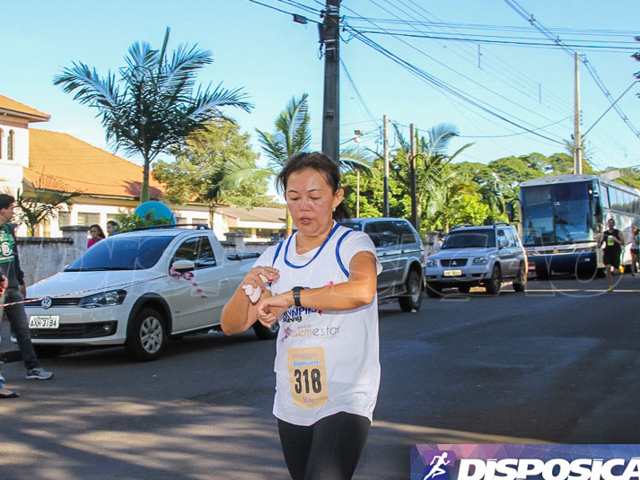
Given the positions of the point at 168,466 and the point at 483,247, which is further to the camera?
the point at 483,247

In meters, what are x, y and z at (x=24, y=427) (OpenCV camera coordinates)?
(-2.45, 1.56, 6.72)

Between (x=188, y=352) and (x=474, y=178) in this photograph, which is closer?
(x=188, y=352)

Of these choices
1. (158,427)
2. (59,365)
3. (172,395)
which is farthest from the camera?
(59,365)

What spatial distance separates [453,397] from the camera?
7786 millimetres

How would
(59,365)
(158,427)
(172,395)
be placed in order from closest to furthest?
1. (158,427)
2. (172,395)
3. (59,365)

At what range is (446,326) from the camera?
549 inches

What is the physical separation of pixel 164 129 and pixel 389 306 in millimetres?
6558

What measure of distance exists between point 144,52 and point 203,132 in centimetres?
245

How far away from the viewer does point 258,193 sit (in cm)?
5178

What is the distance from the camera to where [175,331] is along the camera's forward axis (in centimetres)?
1104

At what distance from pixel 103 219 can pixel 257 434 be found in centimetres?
3827

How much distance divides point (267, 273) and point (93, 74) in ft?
54.6

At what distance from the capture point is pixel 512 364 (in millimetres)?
9744

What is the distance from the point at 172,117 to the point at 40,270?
184 inches

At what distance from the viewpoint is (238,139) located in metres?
49.1

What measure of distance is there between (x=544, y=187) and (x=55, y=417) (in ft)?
84.1

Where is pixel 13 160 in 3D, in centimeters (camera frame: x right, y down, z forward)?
(-1495, -391, 3978)

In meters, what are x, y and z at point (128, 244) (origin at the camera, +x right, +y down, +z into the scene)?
(-2.70, 0.06, 11.55)

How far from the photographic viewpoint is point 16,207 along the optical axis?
21.8 metres

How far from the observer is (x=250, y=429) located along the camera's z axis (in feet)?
21.6

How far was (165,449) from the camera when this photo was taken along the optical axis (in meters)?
5.97
